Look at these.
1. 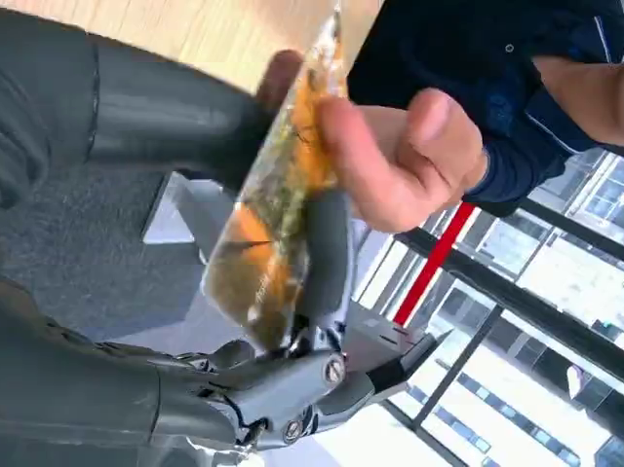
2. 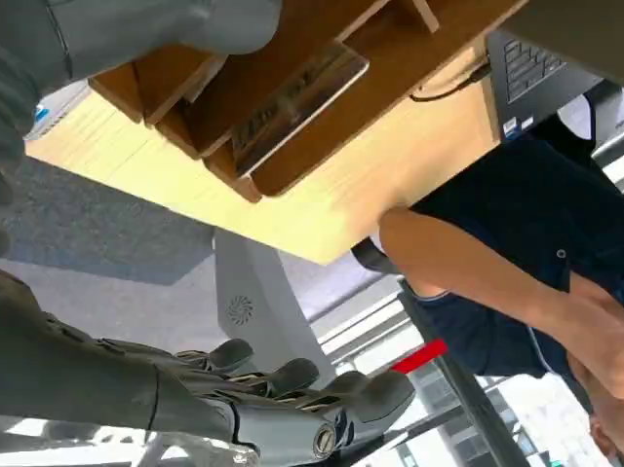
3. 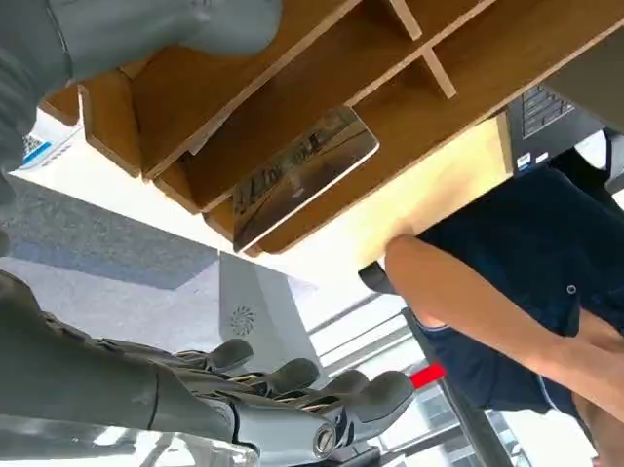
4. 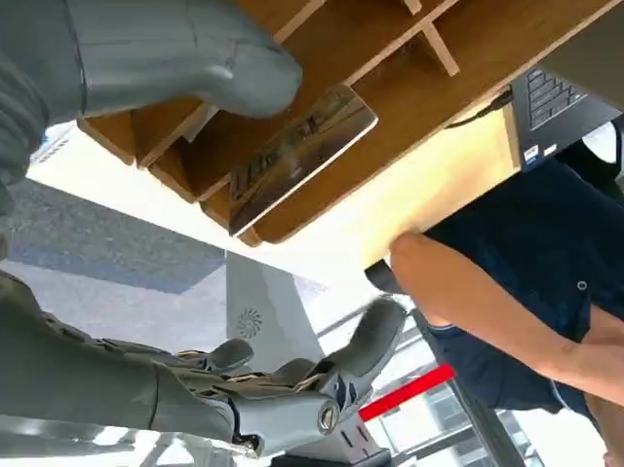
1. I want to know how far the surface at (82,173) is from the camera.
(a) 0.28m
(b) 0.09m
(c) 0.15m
(a) 0.28m
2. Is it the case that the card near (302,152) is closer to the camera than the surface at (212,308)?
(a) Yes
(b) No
(a) Yes
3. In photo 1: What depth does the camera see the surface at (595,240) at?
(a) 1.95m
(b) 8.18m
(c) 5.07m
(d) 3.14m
(d) 3.14m
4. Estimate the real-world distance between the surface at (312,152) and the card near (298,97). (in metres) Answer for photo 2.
0.04m.
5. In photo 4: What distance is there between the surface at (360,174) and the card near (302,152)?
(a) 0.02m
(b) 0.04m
(b) 0.04m
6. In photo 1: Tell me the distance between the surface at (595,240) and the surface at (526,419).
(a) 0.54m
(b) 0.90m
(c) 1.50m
(c) 1.50m
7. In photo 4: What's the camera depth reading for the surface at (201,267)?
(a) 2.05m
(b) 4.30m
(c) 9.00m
(a) 2.05m
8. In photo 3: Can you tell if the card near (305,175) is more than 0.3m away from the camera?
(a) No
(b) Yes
(a) No
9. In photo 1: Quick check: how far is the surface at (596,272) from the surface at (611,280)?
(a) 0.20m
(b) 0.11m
(b) 0.11m
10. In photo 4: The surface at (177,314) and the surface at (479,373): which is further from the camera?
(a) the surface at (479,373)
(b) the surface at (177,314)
(b) the surface at (177,314)
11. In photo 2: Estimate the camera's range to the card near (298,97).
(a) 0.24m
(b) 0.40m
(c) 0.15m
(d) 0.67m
(c) 0.15m
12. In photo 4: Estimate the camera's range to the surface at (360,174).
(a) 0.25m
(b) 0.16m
(b) 0.16m
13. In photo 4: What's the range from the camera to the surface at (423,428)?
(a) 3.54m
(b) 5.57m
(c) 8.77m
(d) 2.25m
(a) 3.54m
